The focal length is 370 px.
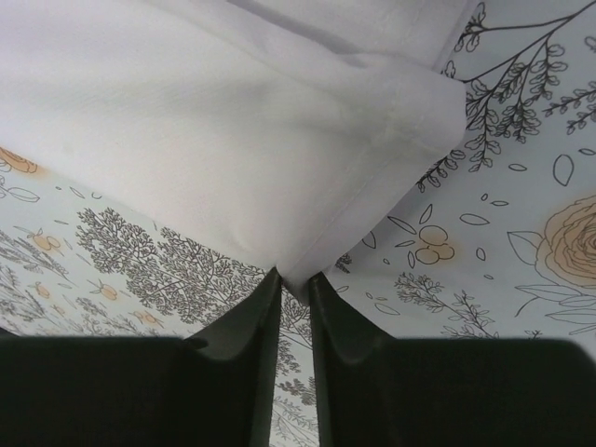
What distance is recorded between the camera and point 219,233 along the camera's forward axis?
0.149m

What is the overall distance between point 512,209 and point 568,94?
3.6cm

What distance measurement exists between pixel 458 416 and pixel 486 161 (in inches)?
3.67

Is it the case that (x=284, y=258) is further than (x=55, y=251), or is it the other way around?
(x=55, y=251)

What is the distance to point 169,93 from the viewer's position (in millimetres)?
116

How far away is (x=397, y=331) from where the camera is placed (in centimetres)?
16.3

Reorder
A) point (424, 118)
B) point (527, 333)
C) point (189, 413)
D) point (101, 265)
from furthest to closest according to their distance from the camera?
point (101, 265) > point (527, 333) > point (424, 118) > point (189, 413)

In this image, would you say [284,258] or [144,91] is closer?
[144,91]

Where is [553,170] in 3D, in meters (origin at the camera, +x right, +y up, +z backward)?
(0.071, 0.016, -0.101)

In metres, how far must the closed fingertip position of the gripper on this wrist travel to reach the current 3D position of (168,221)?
0.058

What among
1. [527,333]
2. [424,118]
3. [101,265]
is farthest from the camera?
[101,265]

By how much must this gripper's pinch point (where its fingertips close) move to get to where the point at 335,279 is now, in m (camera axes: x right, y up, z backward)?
(0.017, -0.003, -0.006)

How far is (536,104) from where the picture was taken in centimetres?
9.3

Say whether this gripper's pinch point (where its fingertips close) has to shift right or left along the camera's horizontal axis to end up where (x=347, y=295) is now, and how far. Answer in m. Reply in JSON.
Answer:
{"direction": "right", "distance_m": 0.023}

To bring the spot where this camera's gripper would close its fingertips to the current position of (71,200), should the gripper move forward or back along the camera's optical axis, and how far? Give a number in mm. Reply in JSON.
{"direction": "forward", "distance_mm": 29}

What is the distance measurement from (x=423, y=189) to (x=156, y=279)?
0.148m

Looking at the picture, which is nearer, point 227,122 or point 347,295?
point 227,122

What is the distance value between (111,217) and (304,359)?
0.411ft

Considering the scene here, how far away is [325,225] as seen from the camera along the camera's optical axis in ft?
0.424

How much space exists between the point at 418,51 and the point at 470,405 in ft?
0.282

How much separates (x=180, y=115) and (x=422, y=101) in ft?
0.252

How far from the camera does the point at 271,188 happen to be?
12.9 cm

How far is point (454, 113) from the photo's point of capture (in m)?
0.093

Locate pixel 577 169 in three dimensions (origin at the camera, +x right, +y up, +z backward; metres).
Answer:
(0.077, 0.016, -0.099)

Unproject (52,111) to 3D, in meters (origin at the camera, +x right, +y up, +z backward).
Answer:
(-0.092, 0.043, -0.135)

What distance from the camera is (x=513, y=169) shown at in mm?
104

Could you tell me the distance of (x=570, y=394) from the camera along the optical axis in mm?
31
